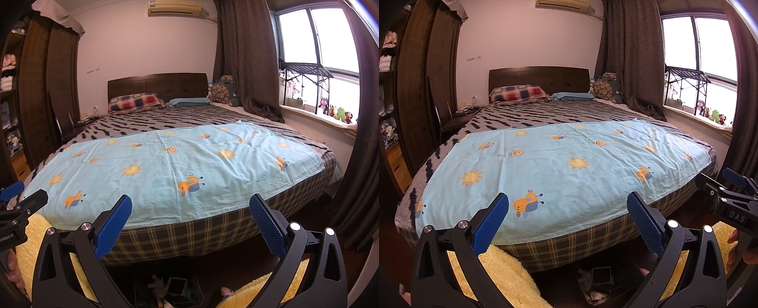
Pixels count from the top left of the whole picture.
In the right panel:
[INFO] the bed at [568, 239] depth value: 0.24 m
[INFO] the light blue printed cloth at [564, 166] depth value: 0.38 m
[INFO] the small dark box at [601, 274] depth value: 0.42 m
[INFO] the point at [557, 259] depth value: 0.26 m
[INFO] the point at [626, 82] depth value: 1.47 m
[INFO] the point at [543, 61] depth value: 1.77 m
